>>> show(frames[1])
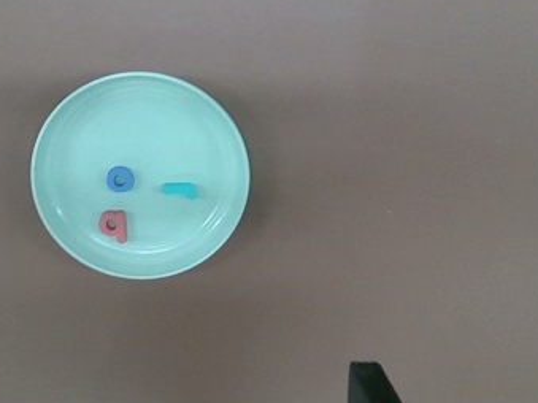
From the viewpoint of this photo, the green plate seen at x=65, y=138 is 546 mm away.
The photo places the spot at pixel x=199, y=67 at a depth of 552 mm.
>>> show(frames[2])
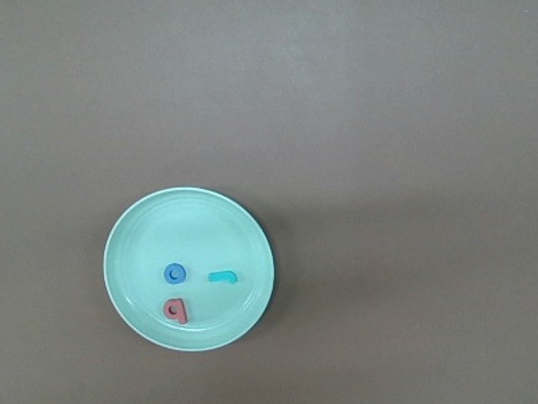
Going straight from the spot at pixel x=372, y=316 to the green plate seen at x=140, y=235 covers 295 mm.
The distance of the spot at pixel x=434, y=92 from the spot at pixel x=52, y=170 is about 444 mm.
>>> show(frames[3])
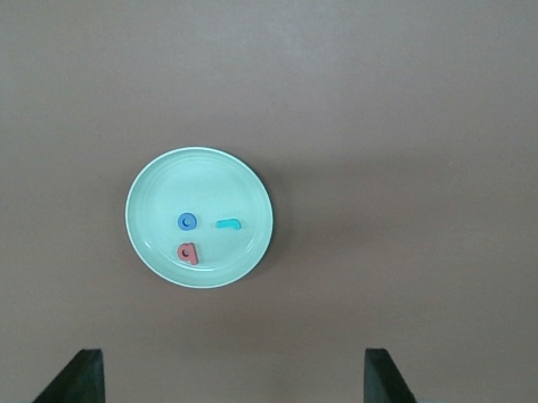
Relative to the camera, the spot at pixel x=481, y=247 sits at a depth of 618 mm.
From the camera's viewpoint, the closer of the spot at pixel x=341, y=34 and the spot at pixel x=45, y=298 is the spot at pixel x=341, y=34.
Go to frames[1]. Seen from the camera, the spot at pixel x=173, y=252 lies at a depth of 594 mm.
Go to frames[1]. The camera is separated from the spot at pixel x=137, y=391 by 658 mm.
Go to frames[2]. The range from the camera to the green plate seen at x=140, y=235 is 599 mm.
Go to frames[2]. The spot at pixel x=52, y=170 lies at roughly 596 mm from the camera.
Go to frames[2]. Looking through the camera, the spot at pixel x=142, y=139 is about 588 mm away.
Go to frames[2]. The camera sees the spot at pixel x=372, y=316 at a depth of 617 mm.
